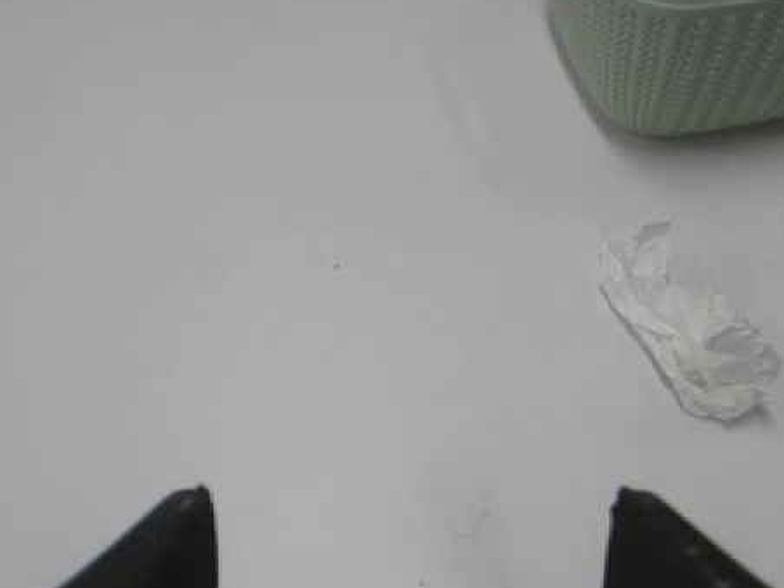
gripper-frame offset to the basket at (701, 56):
122 mm to the right, 53 mm up, 267 mm forward
